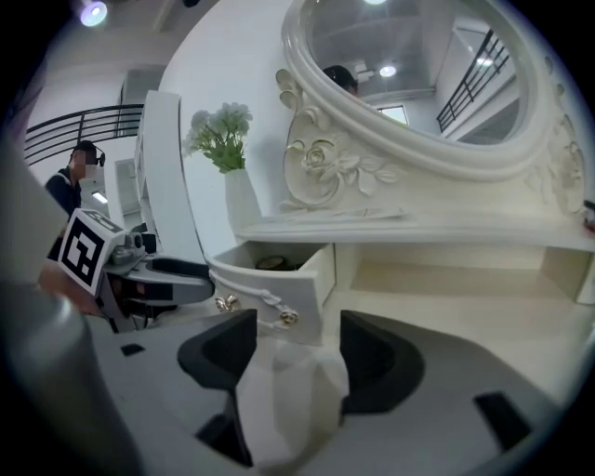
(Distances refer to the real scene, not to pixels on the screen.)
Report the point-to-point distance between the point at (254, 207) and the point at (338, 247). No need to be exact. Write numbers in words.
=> twenty centimetres
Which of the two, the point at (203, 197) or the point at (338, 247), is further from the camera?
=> the point at (203, 197)
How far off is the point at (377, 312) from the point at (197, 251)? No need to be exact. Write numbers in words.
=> one hundred seven centimetres
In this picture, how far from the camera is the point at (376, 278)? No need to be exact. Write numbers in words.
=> nineteen centimetres
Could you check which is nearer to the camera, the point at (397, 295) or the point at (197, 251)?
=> the point at (397, 295)
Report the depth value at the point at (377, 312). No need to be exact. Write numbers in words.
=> fourteen centimetres
